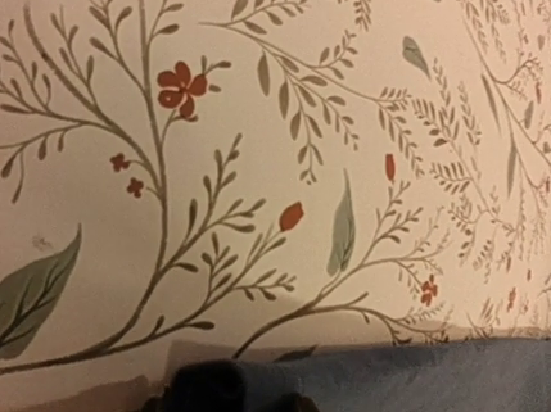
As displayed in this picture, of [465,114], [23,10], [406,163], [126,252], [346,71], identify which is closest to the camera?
[23,10]

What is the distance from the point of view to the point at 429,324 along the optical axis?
0.186m

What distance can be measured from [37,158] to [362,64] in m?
0.107

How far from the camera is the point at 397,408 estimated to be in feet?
0.556

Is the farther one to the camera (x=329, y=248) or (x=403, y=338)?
(x=403, y=338)

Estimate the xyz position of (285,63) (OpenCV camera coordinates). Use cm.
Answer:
(0.3, -4.0, 11.9)

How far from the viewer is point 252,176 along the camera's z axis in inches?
4.49

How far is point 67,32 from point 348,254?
0.106 m

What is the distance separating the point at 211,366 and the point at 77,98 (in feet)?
0.234

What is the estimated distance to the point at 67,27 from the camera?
0.079 metres

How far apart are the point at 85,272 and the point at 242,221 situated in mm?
42

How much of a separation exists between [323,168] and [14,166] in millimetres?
86

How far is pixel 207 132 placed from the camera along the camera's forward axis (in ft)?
0.342

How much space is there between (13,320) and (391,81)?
0.461 ft

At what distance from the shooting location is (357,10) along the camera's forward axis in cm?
13.8

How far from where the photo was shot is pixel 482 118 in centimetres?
20.8

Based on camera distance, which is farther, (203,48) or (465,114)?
(465,114)

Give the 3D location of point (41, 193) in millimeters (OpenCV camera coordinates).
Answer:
(-47, -2, 79)

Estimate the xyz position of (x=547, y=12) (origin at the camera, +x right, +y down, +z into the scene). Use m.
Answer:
(0.247, -0.167, 0.314)

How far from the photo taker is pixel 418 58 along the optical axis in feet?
0.537

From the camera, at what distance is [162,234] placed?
0.323 ft

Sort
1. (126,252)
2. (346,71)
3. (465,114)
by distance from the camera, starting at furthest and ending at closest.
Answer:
(465,114)
(346,71)
(126,252)

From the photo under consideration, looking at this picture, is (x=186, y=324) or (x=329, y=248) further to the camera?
(x=329, y=248)
